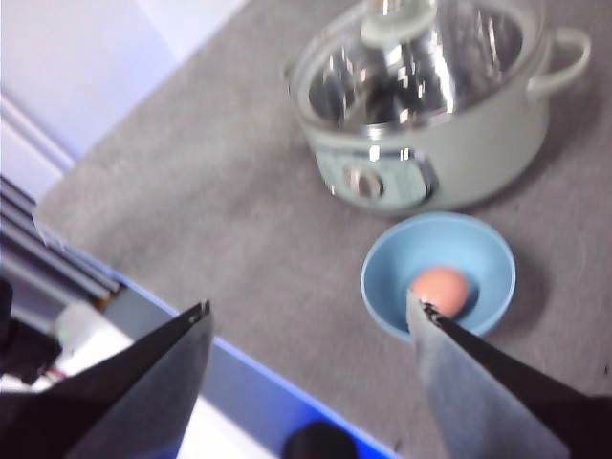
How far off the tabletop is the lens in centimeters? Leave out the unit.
36.7
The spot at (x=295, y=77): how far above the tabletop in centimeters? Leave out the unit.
12.9
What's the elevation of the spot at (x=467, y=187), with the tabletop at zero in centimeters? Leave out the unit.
5.3
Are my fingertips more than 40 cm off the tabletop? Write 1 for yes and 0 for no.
0
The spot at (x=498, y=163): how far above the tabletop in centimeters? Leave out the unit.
6.2
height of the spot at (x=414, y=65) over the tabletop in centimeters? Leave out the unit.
6.9
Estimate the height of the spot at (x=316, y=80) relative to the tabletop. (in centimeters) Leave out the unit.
11.6
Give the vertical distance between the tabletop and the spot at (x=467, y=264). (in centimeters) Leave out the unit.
1.6
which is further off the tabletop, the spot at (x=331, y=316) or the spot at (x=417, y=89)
spot at (x=417, y=89)
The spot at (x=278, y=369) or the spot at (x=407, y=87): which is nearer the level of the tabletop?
spot at (x=278, y=369)
